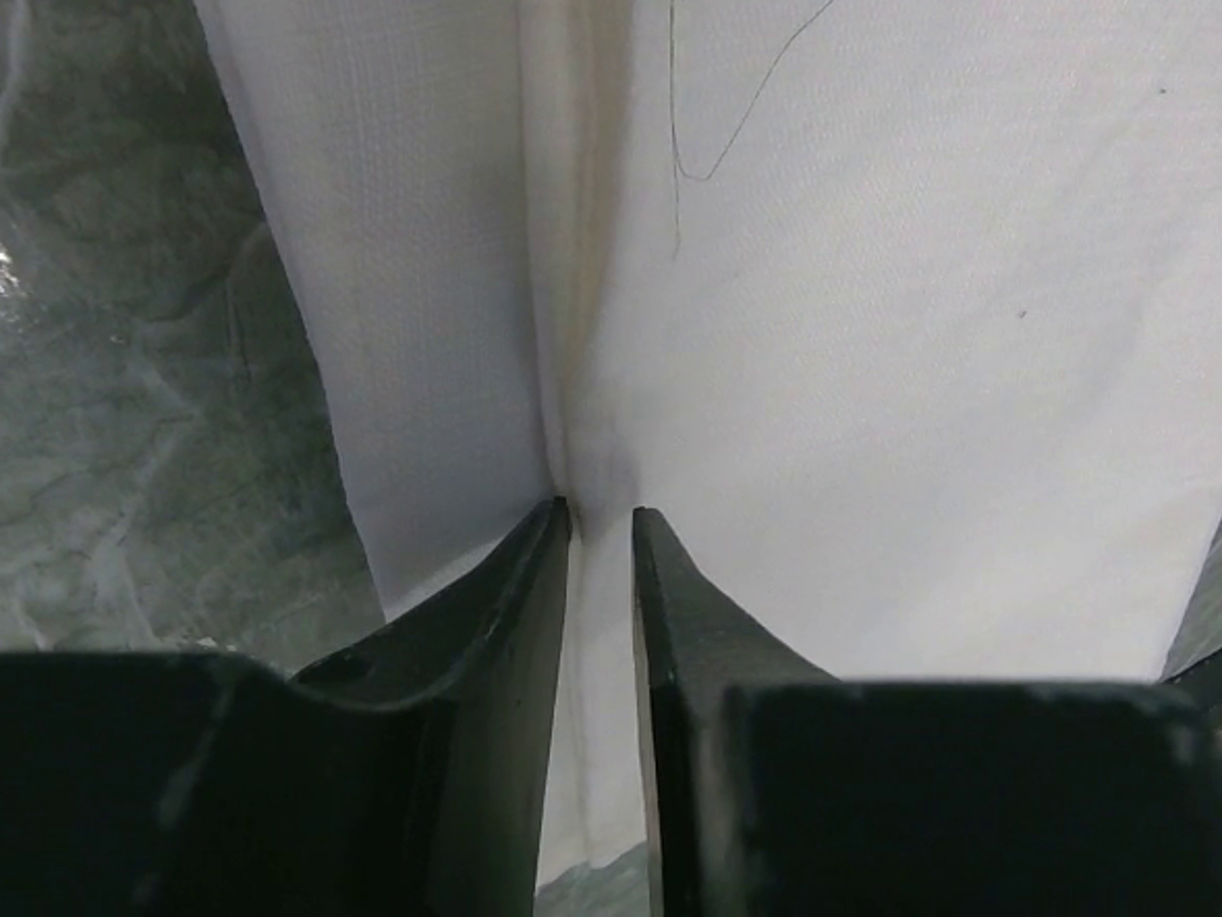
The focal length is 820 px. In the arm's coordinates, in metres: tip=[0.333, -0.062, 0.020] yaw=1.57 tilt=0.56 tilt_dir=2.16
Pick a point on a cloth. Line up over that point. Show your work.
Cloth: at (926, 368)
Going straight down, the gripper lands at: (584, 502)
Gap right in the picture: about 0.083 m
Gap up in the picture: about 0.008 m
Picture right, in the arm's axes = (cos(yaw), sin(yaw)) = (cos(1.57), sin(1.57)) = (0.001, 1.000)
Picture up, in the arm's axes = (-sin(yaw), cos(yaw)) = (-1.000, 0.001)
Move = gap right * picture right + gap up * picture up = 0.083 * (0.001, 1.000) + 0.008 * (-1.000, 0.001) = (-0.008, 0.083) m
Goal = tip + move = (0.333, -0.062) + (-0.008, 0.083) = (0.325, 0.021) m
Distance to move = sqrt((-0.008)^2 + 0.083^2) = 0.083 m
Lined up before the move (within 0.02 m)? 0.083 >= 0.02, so no
